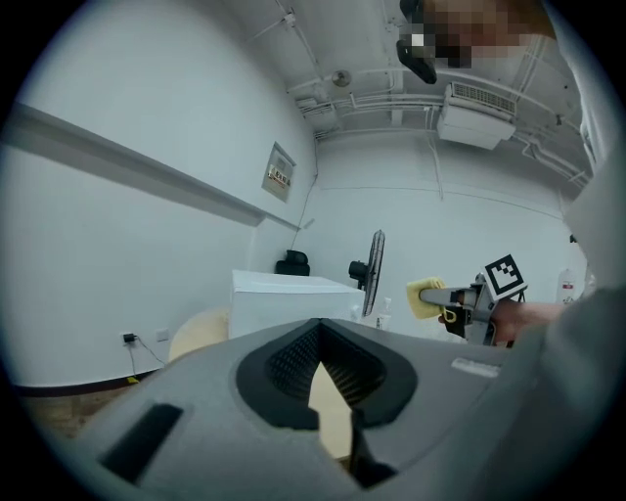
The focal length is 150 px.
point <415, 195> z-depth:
1.6 m
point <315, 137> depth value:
2.0 m
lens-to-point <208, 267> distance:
1.0 m
